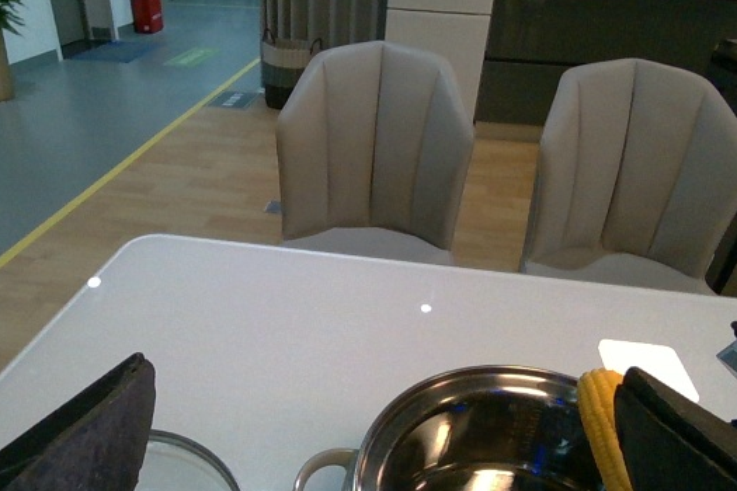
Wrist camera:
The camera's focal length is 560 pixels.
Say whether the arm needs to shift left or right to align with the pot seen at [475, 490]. Right.
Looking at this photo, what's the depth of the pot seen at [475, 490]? 0.416 m.
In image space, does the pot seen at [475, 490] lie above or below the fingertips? Below.
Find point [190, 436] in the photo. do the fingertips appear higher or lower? Higher.
